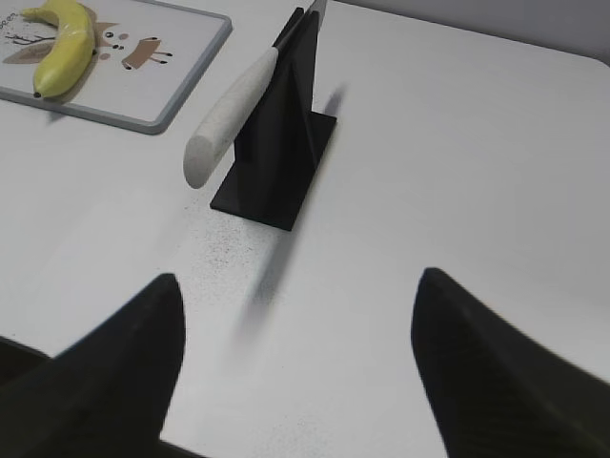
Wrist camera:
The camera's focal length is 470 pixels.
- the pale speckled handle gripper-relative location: left: 44 mm / up: 5 mm / forward: 177 mm
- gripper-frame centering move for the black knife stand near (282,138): left: 12 mm / down: 37 mm
